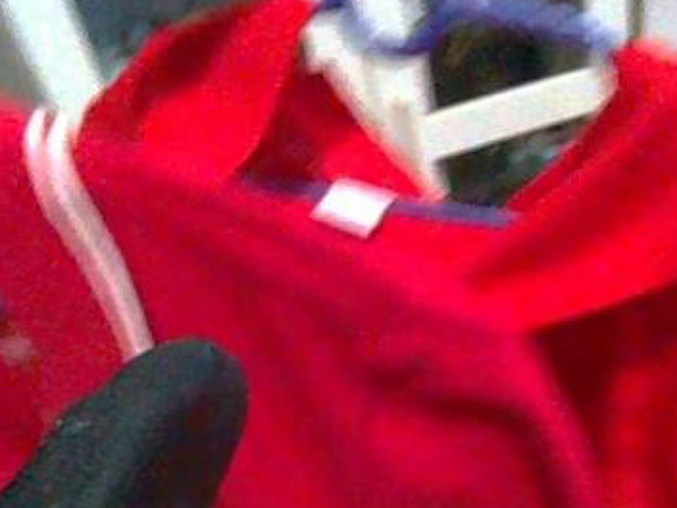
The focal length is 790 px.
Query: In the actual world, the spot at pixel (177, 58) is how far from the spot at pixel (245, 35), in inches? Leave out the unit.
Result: 1.0
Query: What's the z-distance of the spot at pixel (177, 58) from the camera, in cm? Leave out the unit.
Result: 26.5
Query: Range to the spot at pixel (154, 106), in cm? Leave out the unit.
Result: 26.5
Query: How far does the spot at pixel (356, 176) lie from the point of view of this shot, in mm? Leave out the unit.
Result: 291
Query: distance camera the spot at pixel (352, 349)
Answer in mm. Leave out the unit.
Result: 181
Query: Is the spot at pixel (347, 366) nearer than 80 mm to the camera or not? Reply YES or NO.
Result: NO.
